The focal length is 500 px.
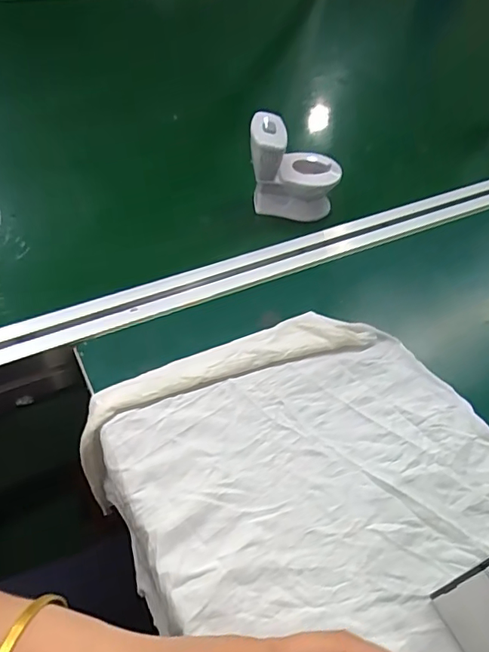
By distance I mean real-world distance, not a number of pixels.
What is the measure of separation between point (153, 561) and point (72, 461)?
824 millimetres

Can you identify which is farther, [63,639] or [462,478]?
[462,478]

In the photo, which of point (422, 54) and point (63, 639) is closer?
point (63, 639)

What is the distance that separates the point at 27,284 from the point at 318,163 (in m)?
0.845

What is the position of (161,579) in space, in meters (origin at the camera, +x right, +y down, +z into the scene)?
(-0.054, 0.163, 0.321)

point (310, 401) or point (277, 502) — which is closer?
point (277, 502)

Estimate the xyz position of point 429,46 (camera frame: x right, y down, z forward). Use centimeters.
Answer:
(58.0, -87.8, 157.1)

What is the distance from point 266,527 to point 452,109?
1.838 metres

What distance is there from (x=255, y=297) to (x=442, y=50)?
1.505 metres

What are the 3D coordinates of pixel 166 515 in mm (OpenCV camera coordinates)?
(-54, 130, 343)

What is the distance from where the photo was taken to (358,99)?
5.678ft

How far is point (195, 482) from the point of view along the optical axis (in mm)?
359

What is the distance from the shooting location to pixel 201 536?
0.337m

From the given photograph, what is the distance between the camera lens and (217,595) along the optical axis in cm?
31.2

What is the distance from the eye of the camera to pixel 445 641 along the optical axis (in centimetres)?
30.9

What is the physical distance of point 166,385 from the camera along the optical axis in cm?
40.3

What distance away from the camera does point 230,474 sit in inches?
14.39

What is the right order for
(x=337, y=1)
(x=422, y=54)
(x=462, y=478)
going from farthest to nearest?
(x=422, y=54), (x=337, y=1), (x=462, y=478)

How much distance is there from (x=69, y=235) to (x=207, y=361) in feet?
2.468

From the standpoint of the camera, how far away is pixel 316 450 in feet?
1.261

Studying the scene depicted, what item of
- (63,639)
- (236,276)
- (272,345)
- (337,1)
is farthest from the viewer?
(337,1)

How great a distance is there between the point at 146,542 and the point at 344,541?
13.5 centimetres

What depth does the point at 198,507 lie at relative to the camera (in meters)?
0.347
